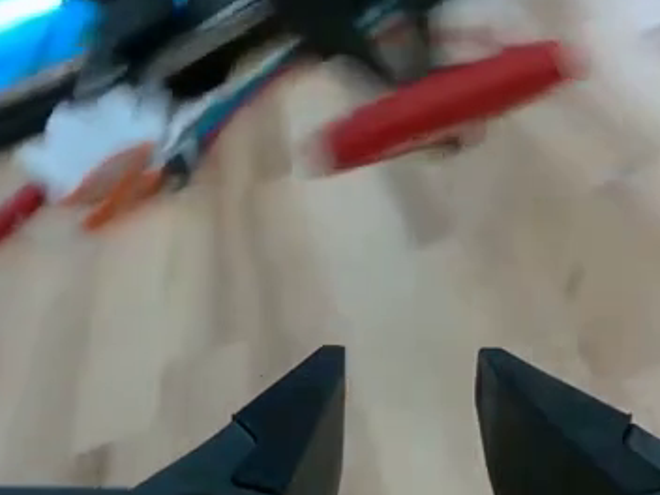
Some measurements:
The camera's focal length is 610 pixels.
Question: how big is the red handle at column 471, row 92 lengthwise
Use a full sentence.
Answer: The actual length of the red handle at column 471, row 92 is close to 7.3 cm.

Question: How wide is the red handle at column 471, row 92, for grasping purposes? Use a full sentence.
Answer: In reality, the red handle at column 471, row 92 is 1.7 cm wide.

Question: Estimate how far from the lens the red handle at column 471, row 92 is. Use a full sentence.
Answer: The red handle at column 471, row 92 is at a depth of 16.7 cm.

